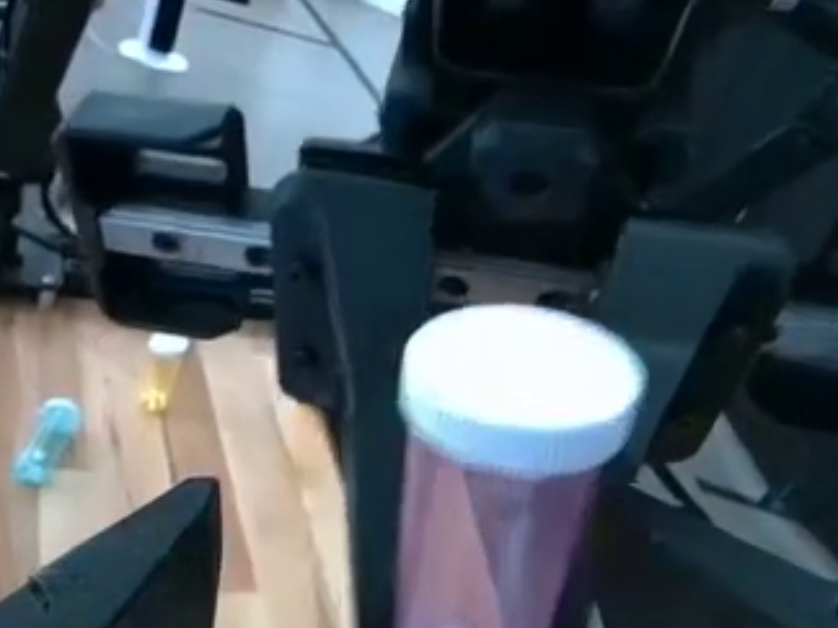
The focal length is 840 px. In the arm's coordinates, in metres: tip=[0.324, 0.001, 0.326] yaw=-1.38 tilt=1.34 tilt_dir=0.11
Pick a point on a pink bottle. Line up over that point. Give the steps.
Pink bottle: pixel (521, 396)
Spot straight below the gripper: (421, 522)
Offset right in the image ≈ 0.004 m
Offset up in the image ≈ 0.001 m
Image right, in the arm's axes = (cos(yaw), sin(yaw)) = (cos(-1.38), sin(-1.38)) = (0.190, -0.982)
Image up, in the arm's axes = (-sin(yaw), cos(yaw)) = (0.982, 0.190)
Move = offset right × image right + offset up × image up = 0.004 × (0.190, -0.982) + 0.001 × (0.982, 0.190) = (0.002, -0.004) m
New position = tip + move = (0.324, 0.001) + (0.002, -0.004) = (0.326, -0.003) m
Distance to move = √(0.002² + (-0.004)²) = 0.004 m
Lined up already (within 0.02 m)? 0.004 < 0.02, so yes
